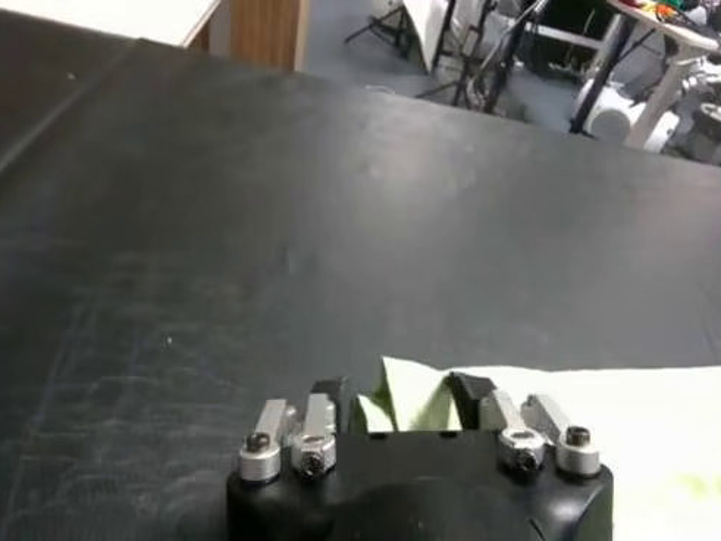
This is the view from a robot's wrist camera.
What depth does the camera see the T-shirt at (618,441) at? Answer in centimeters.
approximately 23.5 cm
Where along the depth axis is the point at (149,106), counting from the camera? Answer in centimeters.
approximately 40.9 cm
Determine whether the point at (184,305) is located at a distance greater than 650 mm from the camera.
no
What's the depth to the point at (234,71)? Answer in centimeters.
approximately 49.3 cm
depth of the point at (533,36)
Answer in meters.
approximately 3.626 m
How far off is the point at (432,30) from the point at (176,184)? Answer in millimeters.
approximately 3101 mm
